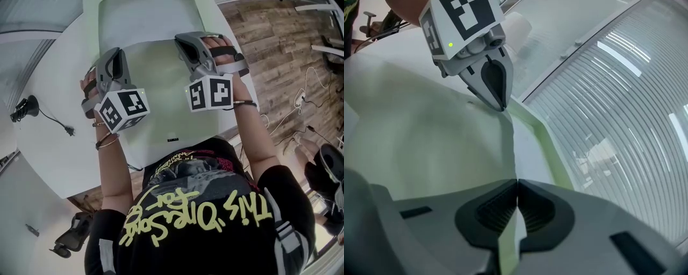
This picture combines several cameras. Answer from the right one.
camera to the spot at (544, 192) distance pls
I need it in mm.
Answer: 76 mm from the camera.
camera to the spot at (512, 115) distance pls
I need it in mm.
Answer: 280 mm from the camera.
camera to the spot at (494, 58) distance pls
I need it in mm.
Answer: 125 mm from the camera.
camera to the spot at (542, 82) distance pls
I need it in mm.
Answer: 331 mm from the camera.
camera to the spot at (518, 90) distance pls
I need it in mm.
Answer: 421 mm from the camera.
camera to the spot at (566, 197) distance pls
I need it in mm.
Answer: 63 mm from the camera.
